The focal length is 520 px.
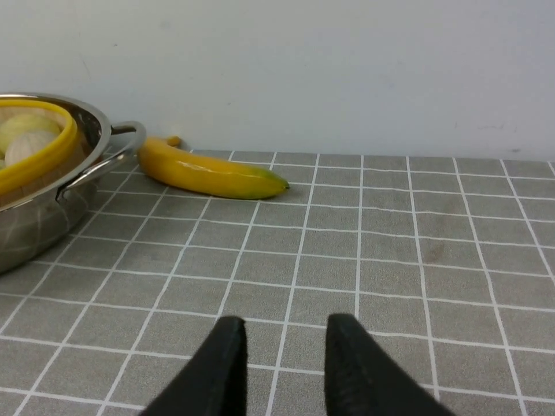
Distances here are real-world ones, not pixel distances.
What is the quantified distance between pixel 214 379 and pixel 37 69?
59.7 cm

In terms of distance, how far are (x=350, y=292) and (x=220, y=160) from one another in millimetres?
196

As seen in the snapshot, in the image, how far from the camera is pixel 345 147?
0.590m

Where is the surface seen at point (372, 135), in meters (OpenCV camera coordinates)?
(0.104, -0.080, 0.579)

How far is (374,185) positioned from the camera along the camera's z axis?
0.527 meters

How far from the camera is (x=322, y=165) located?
568 mm

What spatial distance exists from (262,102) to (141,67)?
0.136 meters

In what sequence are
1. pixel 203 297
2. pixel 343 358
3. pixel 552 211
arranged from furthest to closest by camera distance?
pixel 552 211, pixel 203 297, pixel 343 358

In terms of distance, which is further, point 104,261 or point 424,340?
point 104,261

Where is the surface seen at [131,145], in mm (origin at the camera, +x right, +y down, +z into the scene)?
(-121, -52, 434)

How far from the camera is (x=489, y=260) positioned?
41.9 centimetres

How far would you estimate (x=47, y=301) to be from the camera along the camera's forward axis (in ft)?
1.263

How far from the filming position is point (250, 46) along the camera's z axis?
543 millimetres

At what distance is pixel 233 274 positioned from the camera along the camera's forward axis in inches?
16.11

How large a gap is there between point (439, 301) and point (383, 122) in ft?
0.819

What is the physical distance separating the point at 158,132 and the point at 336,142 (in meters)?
0.208

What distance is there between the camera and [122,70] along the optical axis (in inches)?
22.72

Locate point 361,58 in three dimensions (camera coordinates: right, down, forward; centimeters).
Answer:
(8.5, -15.1, 53.3)

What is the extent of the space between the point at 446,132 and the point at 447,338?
0.284 metres

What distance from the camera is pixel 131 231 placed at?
0.463 meters

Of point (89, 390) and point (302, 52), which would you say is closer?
point (89, 390)

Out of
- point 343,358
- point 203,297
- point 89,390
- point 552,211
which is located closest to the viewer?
point 343,358
